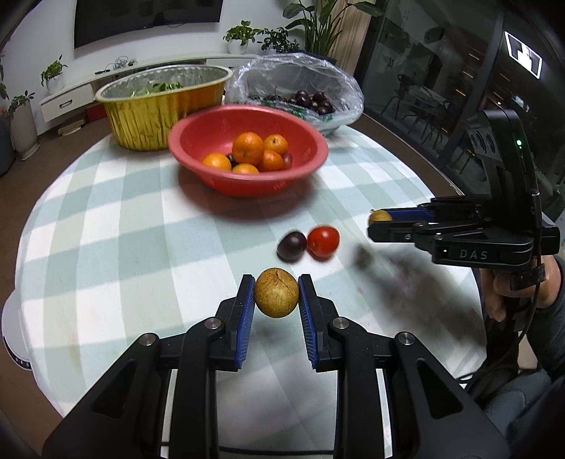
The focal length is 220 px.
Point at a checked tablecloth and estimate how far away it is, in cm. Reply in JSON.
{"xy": [122, 229], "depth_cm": 19.2}
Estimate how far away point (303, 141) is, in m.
0.290
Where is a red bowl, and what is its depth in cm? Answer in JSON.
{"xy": [197, 142], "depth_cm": 27.3}
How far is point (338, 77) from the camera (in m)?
0.330
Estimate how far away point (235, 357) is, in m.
0.066
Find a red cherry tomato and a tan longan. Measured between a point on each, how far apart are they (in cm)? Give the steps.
Red cherry tomato: at (323, 242), depth ~ 20.2 cm
Tan longan: at (277, 298), depth ~ 10.4 cm
Gap across the image ~ 4.9 cm
Depth gap = 20.2 - 10.4 = 9.8 cm
Total distance = sqrt(gap across the image**2 + depth gap**2) = sqrt(4.9**2 + 9.8**2) = 11.0 cm
